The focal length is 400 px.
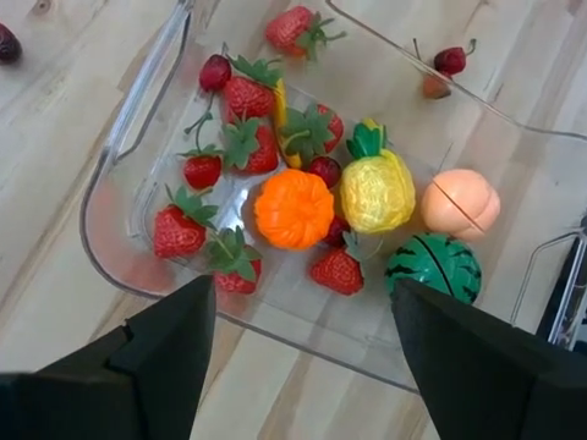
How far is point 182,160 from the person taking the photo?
0.854ft

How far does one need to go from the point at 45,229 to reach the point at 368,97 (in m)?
0.243

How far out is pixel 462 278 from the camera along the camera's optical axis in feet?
0.825

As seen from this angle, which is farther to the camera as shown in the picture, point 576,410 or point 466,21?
point 466,21

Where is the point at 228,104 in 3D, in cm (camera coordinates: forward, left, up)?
(25.3, 4.2, 7.4)

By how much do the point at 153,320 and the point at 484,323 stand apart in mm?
64

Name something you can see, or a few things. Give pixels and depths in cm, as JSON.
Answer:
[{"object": "watermelon", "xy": [434, 267], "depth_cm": 25.2}, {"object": "yellow pineapple", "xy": [378, 190], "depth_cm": 25.3}]

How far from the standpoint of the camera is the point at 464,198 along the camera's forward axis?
0.275m

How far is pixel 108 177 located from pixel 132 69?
7.3cm

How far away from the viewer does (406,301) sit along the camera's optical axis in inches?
3.90

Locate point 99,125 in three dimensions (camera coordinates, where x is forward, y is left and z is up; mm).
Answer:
(245, 124, 60)

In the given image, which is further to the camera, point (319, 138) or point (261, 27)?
point (261, 27)

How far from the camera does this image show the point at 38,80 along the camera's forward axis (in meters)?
0.234

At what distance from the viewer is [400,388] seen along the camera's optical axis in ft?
1.017

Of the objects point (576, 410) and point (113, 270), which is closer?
point (576, 410)

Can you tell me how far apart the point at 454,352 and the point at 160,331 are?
0.186 ft

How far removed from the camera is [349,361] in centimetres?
29.7

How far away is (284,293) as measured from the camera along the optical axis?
0.282 m
